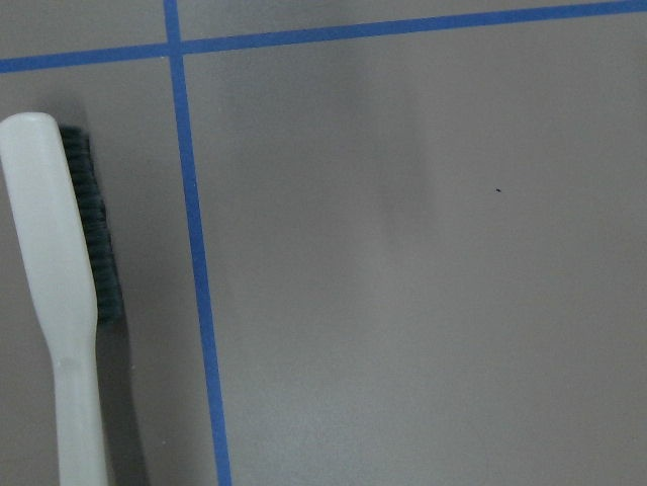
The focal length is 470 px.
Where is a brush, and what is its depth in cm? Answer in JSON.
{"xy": [57, 203], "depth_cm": 29.1}
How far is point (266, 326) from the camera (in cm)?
35.0
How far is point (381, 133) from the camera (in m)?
0.358
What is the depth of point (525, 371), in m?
0.361
